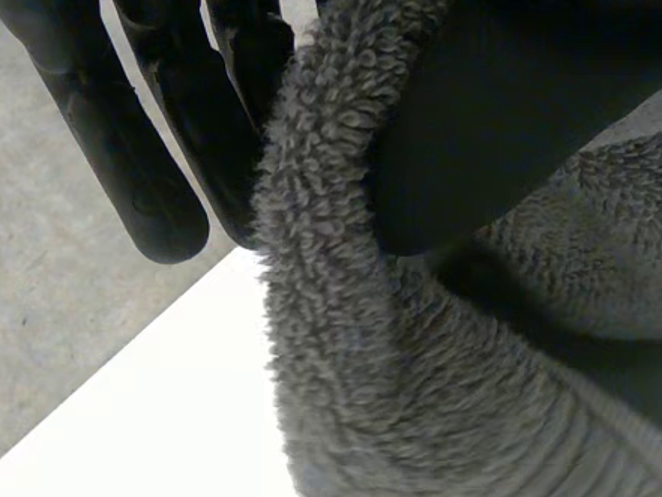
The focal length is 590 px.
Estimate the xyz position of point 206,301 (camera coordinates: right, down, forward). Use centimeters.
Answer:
(-14.0, 5.9, 65.9)

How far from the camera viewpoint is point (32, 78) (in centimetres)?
64.8

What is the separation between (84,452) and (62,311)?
213mm

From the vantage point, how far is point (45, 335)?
66.9cm

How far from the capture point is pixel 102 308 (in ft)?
2.287

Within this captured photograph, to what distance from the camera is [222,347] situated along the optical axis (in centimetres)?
52.0

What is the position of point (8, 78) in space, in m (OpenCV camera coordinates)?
(-0.352, -0.185, 0.637)

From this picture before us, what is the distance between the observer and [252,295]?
0.583 metres

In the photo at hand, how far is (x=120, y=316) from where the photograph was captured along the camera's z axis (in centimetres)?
70.7

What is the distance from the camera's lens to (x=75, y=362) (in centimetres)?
68.6

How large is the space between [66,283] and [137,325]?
0.314 ft

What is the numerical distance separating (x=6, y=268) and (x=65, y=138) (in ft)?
0.520

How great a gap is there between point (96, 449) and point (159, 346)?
0.144 m

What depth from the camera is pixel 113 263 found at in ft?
2.296

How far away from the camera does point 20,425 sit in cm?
66.0

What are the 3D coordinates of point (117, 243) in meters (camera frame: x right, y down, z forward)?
(-0.255, -0.005, 0.701)
